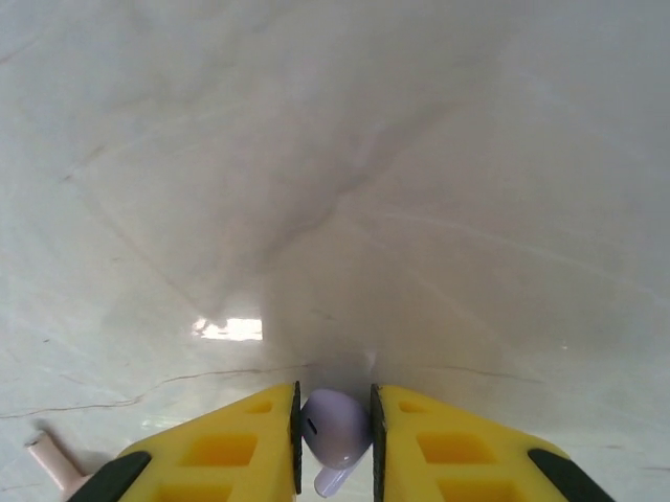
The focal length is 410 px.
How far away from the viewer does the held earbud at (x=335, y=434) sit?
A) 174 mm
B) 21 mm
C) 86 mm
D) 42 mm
C
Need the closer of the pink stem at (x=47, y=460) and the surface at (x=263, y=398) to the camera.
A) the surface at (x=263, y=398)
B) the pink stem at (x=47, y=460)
A
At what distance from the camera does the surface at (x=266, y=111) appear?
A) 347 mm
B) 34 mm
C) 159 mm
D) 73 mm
D
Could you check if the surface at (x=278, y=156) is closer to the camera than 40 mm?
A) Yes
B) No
B
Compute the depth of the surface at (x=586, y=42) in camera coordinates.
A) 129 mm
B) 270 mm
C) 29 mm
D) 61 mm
D
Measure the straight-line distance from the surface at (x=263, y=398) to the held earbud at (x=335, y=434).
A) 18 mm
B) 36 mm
A
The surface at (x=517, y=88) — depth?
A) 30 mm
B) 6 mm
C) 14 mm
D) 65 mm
D
